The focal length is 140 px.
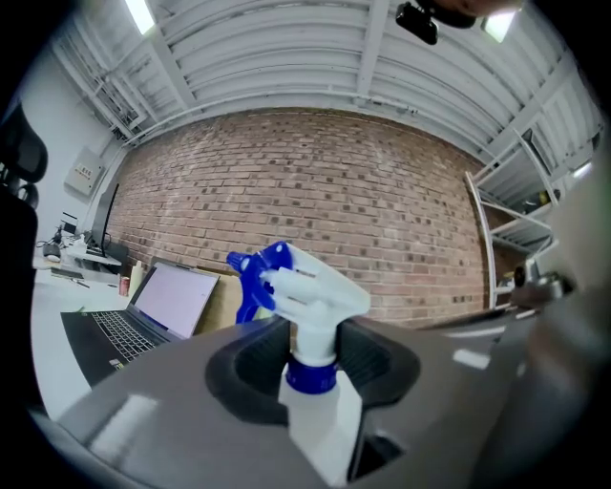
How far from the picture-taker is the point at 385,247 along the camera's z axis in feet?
2.214

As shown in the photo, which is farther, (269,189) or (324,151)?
(324,151)

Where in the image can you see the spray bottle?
[310, 296]

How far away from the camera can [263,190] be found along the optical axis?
2.505ft

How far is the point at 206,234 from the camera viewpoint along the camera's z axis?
0.699 meters

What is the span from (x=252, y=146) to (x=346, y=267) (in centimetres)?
100.5

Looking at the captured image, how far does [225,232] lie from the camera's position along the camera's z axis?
700 mm

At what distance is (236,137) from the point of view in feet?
2.981

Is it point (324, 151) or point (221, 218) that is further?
point (324, 151)

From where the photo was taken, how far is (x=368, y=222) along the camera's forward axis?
0.711 metres

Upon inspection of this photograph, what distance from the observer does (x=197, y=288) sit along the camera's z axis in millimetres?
377

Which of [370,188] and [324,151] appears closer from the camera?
[370,188]

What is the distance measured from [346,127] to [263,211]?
36.65 inches

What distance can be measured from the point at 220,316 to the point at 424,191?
4.126ft

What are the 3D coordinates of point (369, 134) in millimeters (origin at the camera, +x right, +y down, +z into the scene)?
(488, -858, 906)

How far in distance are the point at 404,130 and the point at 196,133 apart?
195.0 cm

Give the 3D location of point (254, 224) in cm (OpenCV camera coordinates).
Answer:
(-26.9, -10.0, 70.8)

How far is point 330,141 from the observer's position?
0.870 meters
